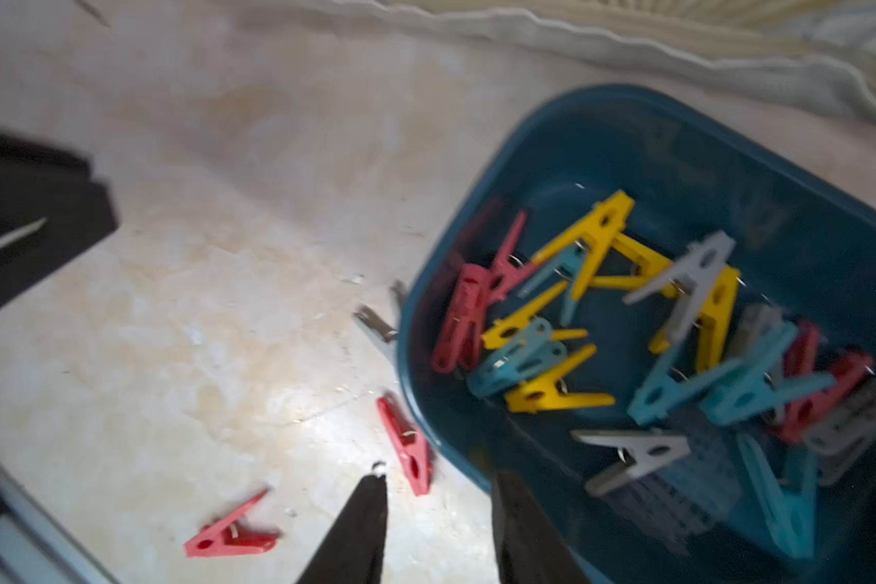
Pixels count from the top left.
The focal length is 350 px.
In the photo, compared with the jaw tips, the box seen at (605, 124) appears higher.
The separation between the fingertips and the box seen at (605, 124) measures 165 mm.
